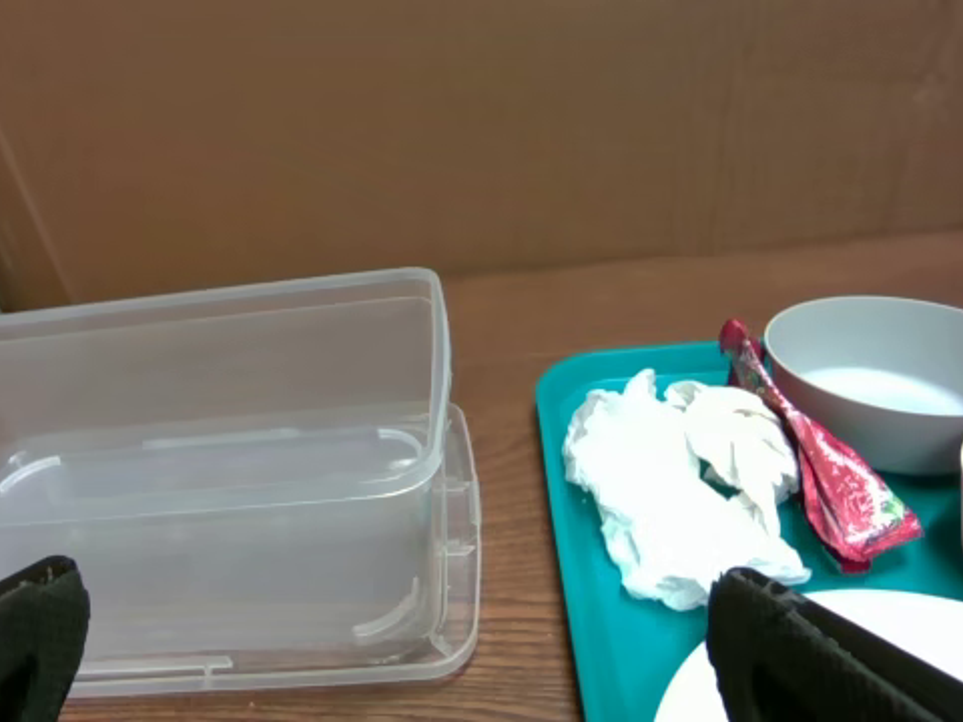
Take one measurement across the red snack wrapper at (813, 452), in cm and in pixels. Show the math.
Physical span ≈ 13.0 cm
Edges: (722, 327), (884, 550)
Span in the image = √((884 - 722)² + (550 - 327)²) = 276 px
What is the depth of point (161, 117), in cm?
57.3
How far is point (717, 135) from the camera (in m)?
0.532
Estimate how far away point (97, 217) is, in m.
0.630
